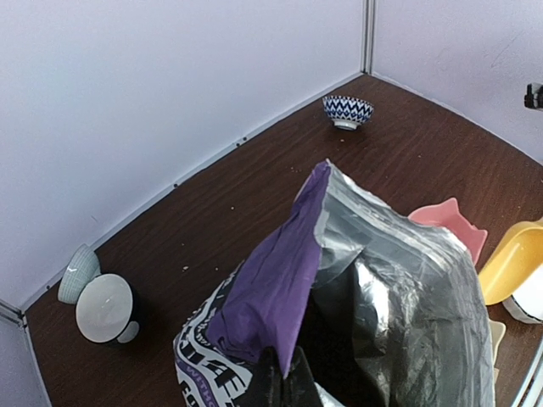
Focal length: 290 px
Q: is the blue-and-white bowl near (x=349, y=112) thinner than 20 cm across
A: Yep.
